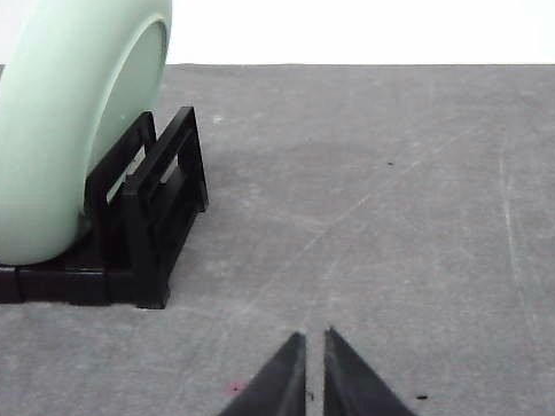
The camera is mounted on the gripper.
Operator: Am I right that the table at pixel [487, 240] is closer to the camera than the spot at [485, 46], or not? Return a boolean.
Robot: true
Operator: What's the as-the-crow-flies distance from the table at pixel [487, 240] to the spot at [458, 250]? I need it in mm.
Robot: About 26 millimetres.
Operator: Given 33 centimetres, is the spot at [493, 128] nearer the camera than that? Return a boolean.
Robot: false
